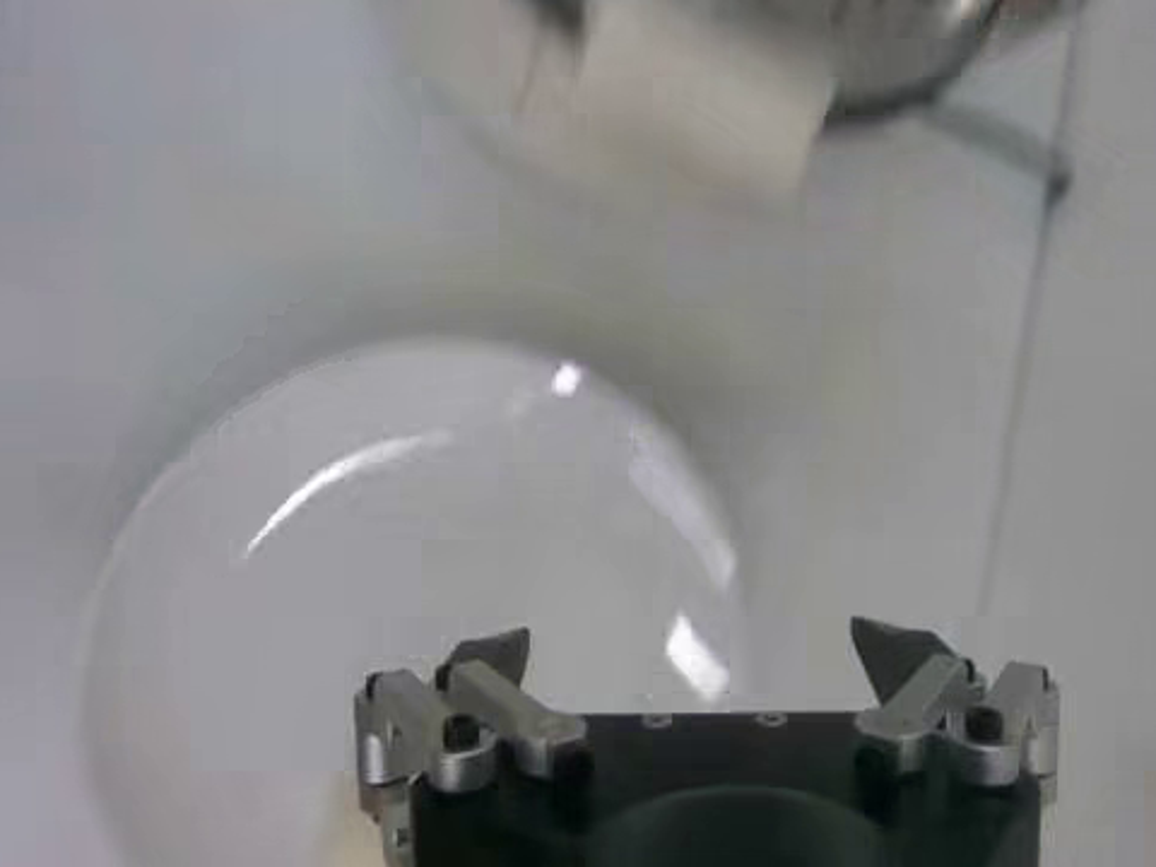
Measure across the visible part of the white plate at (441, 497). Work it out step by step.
Actual size ≈ 30.2 cm
Edge pixels: (86, 722), (688, 462)
Apparent size = √((688 − 86)² + (722 − 462)²) = 656 px
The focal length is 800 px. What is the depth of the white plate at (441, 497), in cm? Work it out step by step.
Depth = focal length × actual size ÷ apparent size = 800 × 30.2 ÷ 656 = 36.8 cm
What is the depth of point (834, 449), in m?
0.493
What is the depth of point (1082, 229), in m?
0.536
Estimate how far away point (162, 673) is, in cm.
35.5
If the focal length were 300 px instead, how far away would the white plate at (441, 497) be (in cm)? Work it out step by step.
Depth = focal length × actual size ÷ apparent size = 300 × 30.2 ÷ 656 = 13.8 cm
